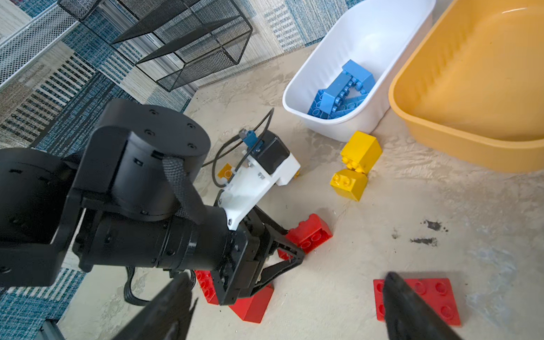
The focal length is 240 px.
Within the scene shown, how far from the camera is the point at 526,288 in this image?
0.589ft

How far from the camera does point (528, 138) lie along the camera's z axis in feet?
0.703

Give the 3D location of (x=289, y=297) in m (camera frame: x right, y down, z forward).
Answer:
(0.022, 0.141, 0.293)

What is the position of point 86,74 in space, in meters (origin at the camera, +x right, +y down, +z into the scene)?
(-0.522, -0.254, 0.689)

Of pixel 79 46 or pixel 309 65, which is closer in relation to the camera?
pixel 309 65

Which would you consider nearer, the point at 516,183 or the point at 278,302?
the point at 516,183

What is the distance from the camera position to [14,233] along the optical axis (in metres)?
0.144

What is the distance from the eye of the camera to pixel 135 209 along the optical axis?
16.6cm

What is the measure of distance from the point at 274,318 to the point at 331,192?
0.522 feet

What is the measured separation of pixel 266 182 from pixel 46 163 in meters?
0.158

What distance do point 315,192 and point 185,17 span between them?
0.607 meters

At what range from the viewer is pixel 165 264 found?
0.203 meters

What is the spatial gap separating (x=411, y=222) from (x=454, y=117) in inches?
5.22

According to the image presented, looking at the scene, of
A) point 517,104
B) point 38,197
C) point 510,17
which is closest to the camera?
point 38,197

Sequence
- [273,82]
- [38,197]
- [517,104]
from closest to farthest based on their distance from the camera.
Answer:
[38,197]
[517,104]
[273,82]

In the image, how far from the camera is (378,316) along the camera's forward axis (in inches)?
8.46

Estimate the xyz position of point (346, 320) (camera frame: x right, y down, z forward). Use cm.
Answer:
(7.6, 14.2, 24.6)

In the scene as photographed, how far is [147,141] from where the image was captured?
147 millimetres

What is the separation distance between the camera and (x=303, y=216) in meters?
0.335

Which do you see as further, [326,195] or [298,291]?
[326,195]

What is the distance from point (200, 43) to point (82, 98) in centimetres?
35.7

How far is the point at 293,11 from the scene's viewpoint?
53.5cm

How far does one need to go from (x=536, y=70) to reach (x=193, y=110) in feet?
2.566
